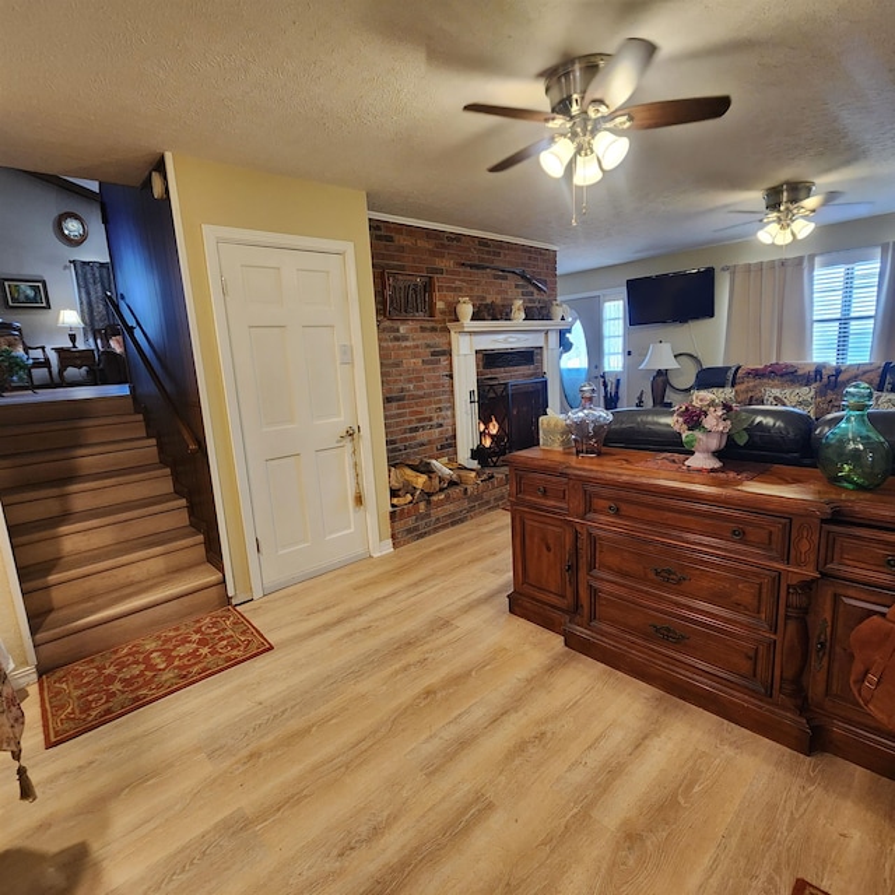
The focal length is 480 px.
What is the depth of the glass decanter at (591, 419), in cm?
226.2
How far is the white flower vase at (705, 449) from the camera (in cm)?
189.6
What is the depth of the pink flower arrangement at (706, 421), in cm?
186.9
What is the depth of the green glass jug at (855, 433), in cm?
154.7
